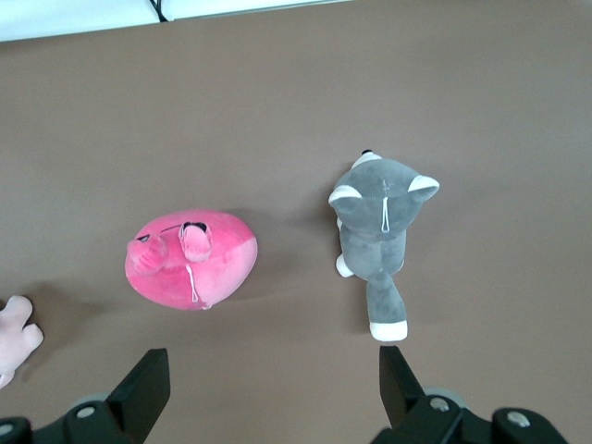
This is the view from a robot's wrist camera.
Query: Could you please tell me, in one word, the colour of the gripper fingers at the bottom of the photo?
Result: Black
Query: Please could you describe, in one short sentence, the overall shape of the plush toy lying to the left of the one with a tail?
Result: It is rounded and plump, roughly like an egg.
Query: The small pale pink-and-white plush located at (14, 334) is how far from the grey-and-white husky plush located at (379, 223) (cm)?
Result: 59.5 cm
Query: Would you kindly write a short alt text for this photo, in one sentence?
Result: Soft plush toys lie on a plain brownish surface in front of a robotic gripper.
